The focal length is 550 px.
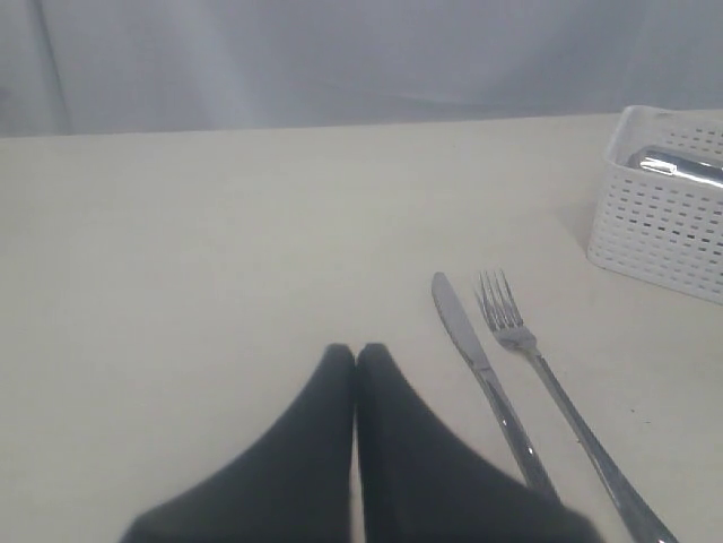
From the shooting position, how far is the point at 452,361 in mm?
361

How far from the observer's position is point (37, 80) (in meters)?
0.752

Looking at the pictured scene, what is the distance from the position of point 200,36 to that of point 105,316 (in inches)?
19.08

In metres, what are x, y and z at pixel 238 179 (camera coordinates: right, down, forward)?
(-0.123, -0.068, 0.566)

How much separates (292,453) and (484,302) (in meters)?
0.350

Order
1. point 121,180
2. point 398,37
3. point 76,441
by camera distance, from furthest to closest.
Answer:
point 398,37
point 121,180
point 76,441

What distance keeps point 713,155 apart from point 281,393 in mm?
427

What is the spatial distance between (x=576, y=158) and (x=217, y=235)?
395 mm

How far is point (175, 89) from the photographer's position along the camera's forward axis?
0.789 metres

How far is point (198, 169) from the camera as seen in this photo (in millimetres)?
584

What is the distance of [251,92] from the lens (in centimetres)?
79.7

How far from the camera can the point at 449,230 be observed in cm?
49.0

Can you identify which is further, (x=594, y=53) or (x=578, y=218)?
(x=594, y=53)

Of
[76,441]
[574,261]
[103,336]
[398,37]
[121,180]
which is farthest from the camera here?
[398,37]

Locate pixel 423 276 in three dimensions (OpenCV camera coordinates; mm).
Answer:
(50, 24, 434)

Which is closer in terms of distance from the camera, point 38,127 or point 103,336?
point 103,336

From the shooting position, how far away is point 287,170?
583mm

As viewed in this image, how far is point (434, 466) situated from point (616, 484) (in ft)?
0.886

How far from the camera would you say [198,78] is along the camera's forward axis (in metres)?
0.781

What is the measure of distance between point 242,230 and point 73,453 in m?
0.226

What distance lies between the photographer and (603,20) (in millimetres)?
770

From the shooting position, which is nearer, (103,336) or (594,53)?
(103,336)

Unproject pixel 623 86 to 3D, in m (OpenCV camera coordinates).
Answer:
(0.386, -0.234, 0.822)
